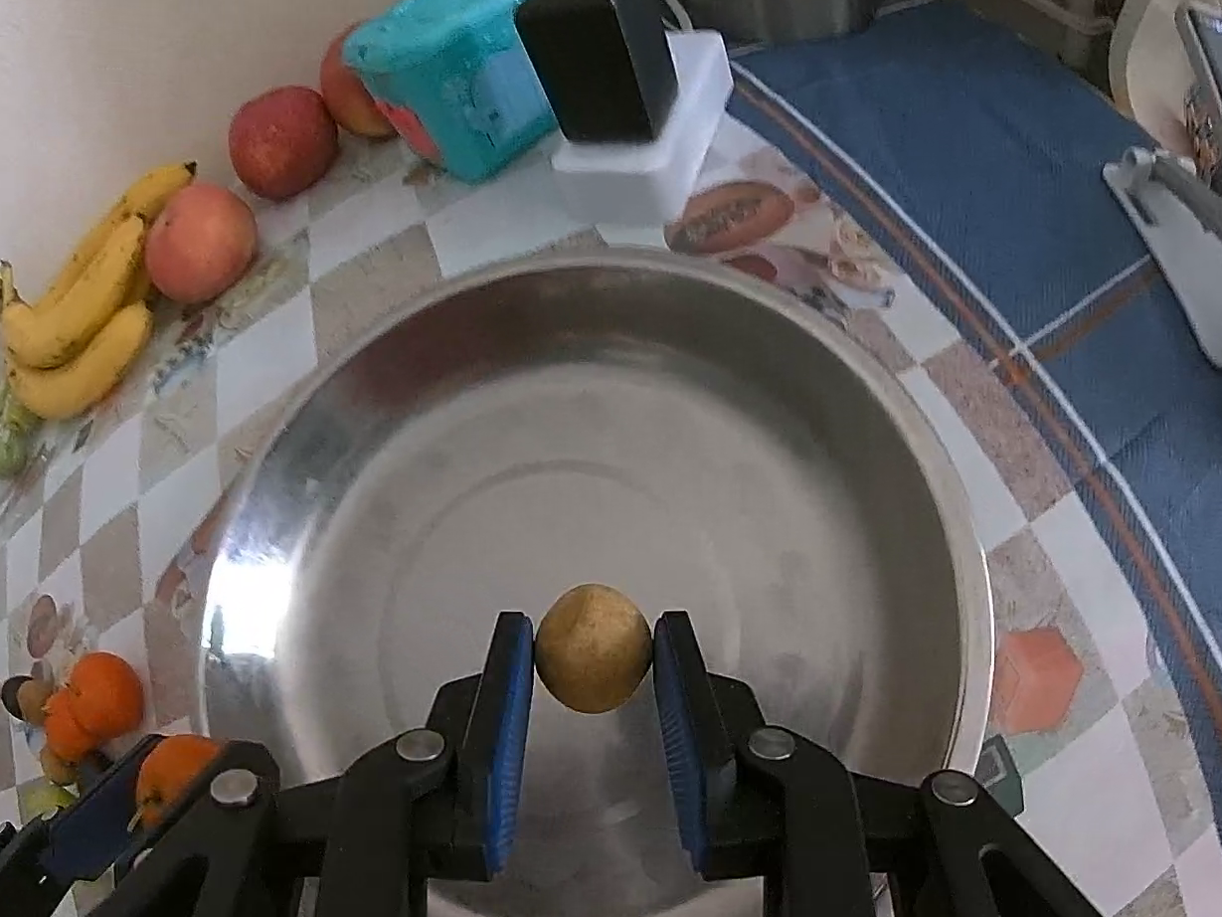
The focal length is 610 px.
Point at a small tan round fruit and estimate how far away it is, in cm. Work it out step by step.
Pixel: (595, 661)
Endpoints: (552, 696), (633, 603)
Size in pixels = sqrt((633 - 552)^2 + (696 - 603)^2) = 123 px
True size: about 2.6 cm
Distance = focal length * true size / size in pixels = 610 * 2.6 / 123 = 12.9 cm
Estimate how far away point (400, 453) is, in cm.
21.1
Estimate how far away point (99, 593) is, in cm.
24.5
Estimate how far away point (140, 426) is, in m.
0.28
